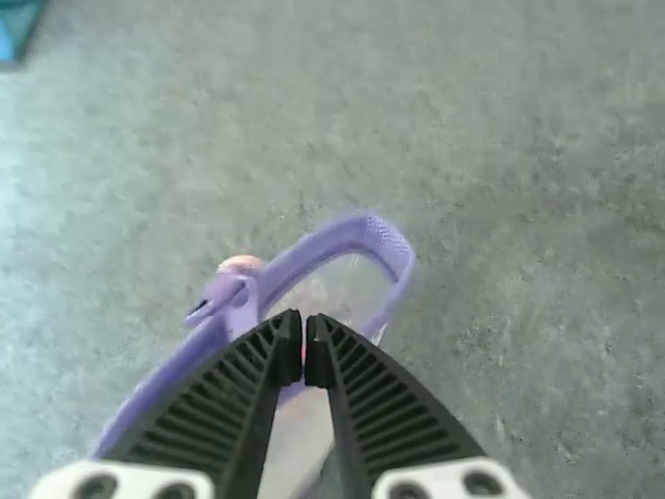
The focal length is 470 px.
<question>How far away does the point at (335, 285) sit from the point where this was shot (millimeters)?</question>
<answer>Estimated at 325 mm.</answer>
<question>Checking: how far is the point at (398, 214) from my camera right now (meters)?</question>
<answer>Around 0.324 m.</answer>
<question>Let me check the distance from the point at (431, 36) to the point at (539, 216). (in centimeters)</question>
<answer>Looks like 15.0 cm.</answer>
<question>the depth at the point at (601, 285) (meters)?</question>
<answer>Roughly 0.281 m.</answer>
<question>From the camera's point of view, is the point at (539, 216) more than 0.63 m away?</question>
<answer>no</answer>
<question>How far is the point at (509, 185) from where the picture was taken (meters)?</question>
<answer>About 0.306 m from the camera.</answer>
